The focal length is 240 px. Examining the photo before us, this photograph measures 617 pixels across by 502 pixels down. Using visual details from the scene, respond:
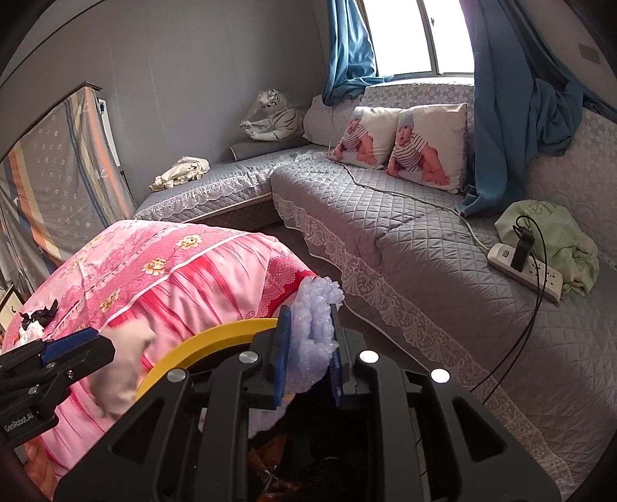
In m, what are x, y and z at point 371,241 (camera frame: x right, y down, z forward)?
(0.165, -0.025, 0.606)

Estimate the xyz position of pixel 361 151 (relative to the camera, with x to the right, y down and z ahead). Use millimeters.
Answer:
(269, -508, 1121)

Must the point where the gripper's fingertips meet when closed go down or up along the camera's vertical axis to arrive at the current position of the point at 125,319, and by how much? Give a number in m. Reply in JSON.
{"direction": "down", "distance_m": 0.052}

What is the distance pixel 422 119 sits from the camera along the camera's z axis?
80.5 cm

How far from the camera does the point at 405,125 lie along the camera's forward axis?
905mm

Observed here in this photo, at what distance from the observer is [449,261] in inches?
16.84

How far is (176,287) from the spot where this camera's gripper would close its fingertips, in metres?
0.238

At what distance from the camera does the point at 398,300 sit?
1.787ft

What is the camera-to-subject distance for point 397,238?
551 millimetres

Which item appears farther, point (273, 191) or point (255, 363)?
point (273, 191)

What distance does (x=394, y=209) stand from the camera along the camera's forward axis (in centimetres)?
65.8

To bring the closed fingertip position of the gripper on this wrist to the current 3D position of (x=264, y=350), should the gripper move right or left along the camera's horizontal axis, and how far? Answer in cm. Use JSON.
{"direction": "left", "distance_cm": 1.8}

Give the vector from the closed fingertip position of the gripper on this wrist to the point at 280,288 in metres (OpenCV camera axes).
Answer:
(-0.049, 0.028, 0.276)

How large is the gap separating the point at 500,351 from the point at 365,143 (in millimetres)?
1091

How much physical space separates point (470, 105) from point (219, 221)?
4.834ft

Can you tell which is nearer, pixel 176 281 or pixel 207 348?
pixel 207 348

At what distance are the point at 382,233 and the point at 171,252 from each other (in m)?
0.483

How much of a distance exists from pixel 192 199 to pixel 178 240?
104.4 centimetres

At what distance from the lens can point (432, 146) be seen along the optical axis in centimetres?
78.1

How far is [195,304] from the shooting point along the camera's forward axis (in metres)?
0.286

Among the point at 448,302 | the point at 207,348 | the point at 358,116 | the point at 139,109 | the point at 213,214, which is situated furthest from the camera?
the point at 139,109

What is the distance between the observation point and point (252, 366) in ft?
0.237

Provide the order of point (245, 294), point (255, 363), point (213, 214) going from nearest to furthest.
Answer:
point (255, 363)
point (245, 294)
point (213, 214)

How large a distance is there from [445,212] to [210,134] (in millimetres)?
2130

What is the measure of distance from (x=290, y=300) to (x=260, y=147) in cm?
184.9

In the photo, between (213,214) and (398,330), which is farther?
(213,214)

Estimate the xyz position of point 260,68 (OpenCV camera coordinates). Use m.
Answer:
(-0.473, -1.813, 1.806)
